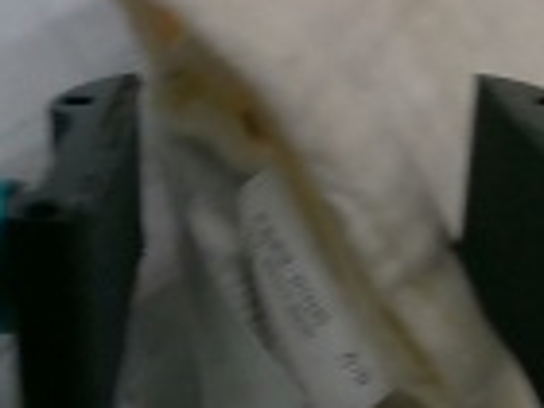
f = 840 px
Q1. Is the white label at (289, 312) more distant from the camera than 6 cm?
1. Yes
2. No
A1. 1.

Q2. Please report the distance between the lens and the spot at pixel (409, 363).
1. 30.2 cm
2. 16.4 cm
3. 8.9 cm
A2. 3.

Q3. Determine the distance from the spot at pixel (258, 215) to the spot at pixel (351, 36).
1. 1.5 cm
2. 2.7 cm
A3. 2.

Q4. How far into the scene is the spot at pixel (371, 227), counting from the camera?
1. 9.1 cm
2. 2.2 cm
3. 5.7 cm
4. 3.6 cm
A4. 1.

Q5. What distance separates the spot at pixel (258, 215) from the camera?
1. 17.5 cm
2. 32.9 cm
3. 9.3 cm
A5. 3.

